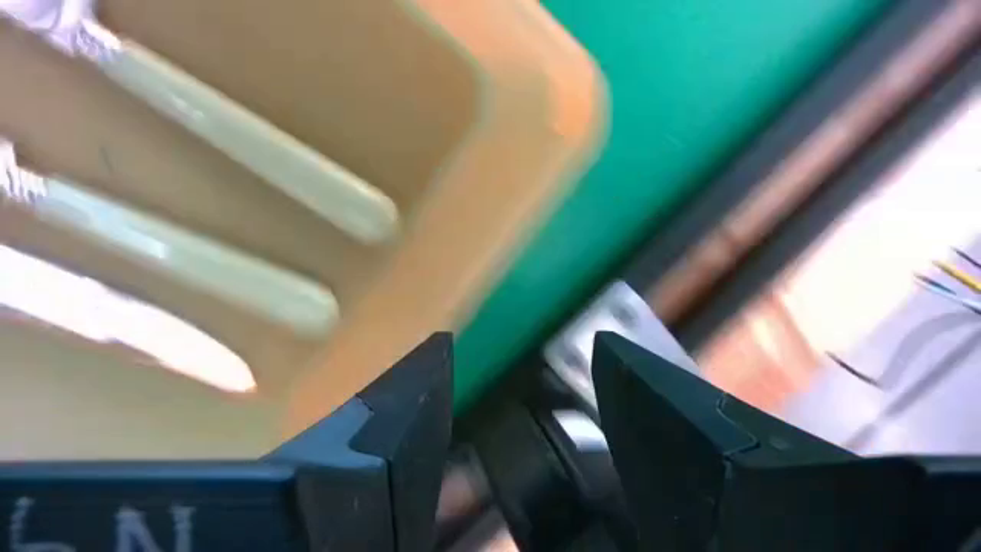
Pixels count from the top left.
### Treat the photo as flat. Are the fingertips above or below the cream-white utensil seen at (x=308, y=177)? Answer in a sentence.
The fingertips appear below the cream-white utensil seen at (x=308, y=177) in the photo.

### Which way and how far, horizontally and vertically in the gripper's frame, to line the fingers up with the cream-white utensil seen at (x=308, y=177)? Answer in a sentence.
It's 7 cm left and 3 cm up in the gripper's frame.

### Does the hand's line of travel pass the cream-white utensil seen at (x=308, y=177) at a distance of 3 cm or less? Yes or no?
No

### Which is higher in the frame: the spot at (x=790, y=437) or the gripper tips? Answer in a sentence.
In the frame, the gripper tips appear higher than the spot at (x=790, y=437).

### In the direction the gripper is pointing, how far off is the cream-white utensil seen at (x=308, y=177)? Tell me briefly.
Something like 8 cm.

